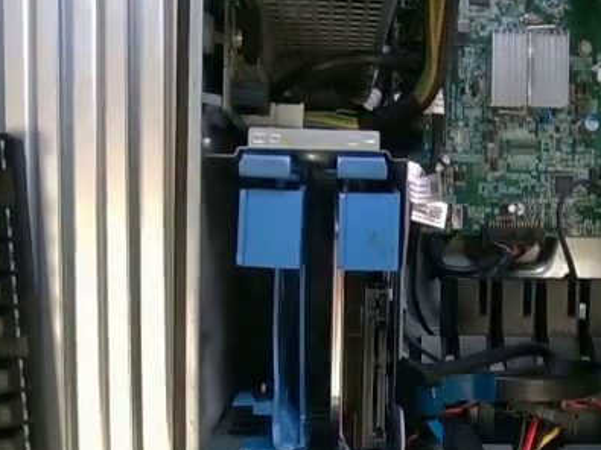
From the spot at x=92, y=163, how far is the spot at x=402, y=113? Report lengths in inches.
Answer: About 7.9 inches.
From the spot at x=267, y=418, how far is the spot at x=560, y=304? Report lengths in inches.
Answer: About 5.5 inches.
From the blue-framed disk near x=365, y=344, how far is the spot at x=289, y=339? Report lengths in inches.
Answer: About 1.6 inches.
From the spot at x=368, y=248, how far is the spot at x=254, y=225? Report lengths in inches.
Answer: About 1.5 inches.
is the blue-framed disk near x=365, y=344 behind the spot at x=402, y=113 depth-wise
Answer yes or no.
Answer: No
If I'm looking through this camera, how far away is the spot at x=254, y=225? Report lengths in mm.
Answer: Roughly 205 millimeters.
